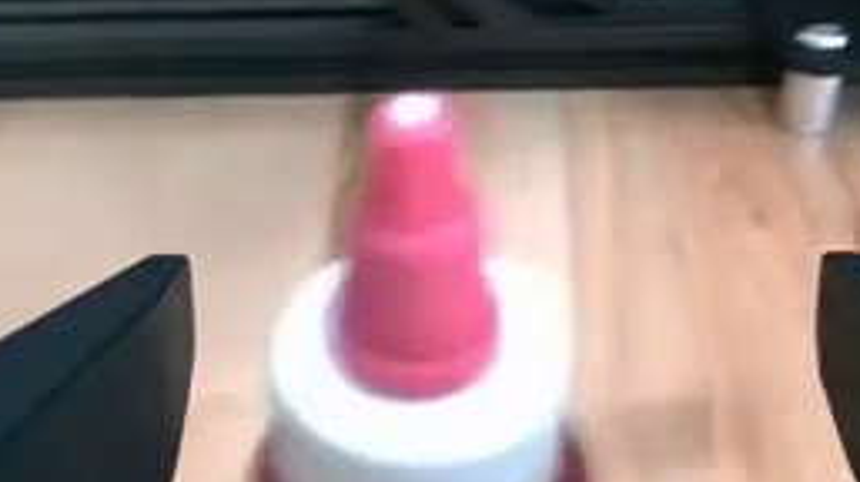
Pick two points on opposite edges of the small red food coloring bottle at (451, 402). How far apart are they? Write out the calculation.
Physical size ≈ 2.6 cm
Edges: (272, 408), (567, 399)
Apparent size = √((567 - 272)² + (408 - 399)²) = 295 px
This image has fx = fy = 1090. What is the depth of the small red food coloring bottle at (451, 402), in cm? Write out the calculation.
Distance = focal length · physical size / apparent size = 1090 · 2.6 / 295 = 9.6 cm
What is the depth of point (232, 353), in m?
0.219
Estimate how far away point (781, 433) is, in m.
0.201
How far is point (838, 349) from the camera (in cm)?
10.1
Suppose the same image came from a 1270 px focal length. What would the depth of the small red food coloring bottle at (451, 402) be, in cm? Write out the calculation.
Distance = focal length · physical size / apparent size = 1270 · 2.6 / 295 = 11.2 cm
